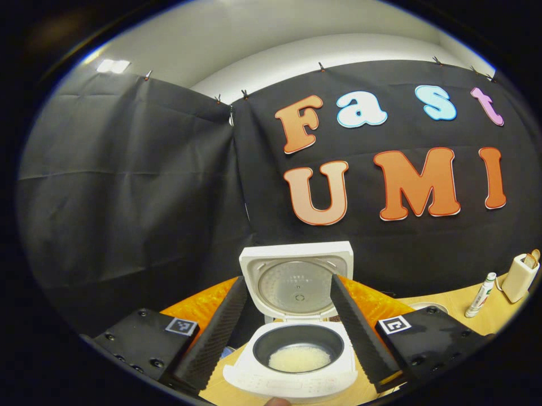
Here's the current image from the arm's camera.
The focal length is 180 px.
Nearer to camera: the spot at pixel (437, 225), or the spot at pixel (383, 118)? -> spot at pixel (437, 225)
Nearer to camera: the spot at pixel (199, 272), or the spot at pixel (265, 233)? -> spot at pixel (199, 272)
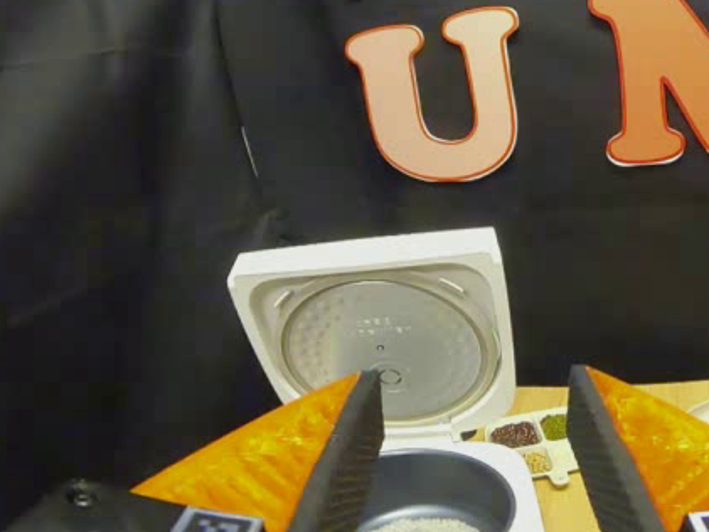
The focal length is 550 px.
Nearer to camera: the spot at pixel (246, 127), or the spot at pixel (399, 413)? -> spot at pixel (399, 413)
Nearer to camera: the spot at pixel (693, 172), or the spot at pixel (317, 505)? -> spot at pixel (317, 505)
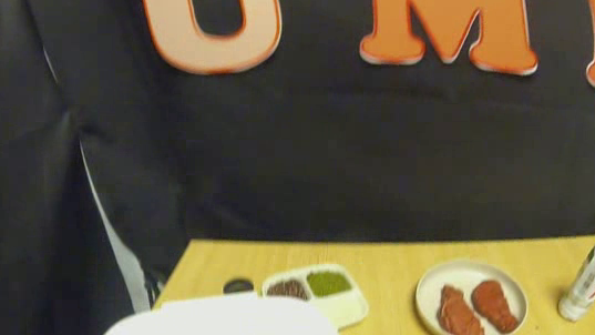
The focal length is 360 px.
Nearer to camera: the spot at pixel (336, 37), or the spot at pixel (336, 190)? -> spot at pixel (336, 37)
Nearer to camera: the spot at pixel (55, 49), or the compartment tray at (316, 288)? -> compartment tray at (316, 288)
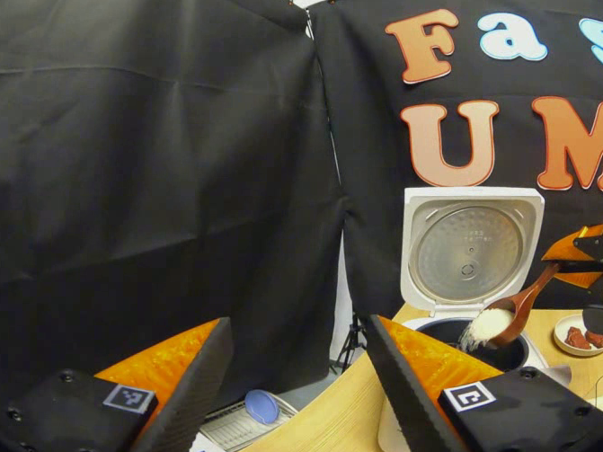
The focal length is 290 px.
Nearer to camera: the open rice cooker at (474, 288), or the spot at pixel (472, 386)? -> spot at pixel (472, 386)
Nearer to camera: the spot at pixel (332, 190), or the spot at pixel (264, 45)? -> spot at pixel (264, 45)
